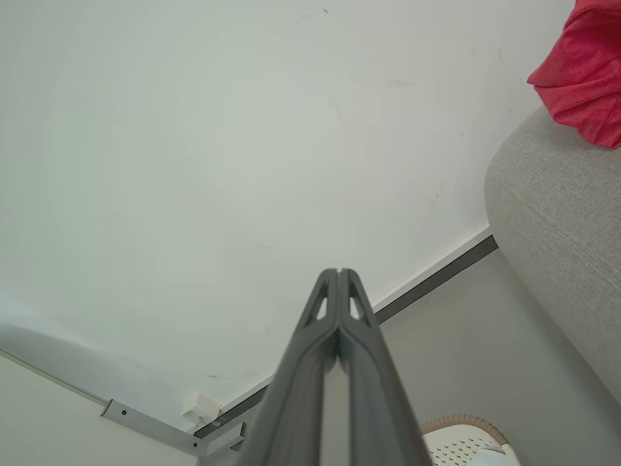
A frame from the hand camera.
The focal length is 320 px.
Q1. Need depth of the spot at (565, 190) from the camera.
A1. 25.4 cm.

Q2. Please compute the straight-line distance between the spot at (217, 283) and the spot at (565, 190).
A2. 72.4 cm.

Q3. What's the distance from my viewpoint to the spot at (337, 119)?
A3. 59.7 cm.

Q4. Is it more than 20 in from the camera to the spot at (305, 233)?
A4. Yes.

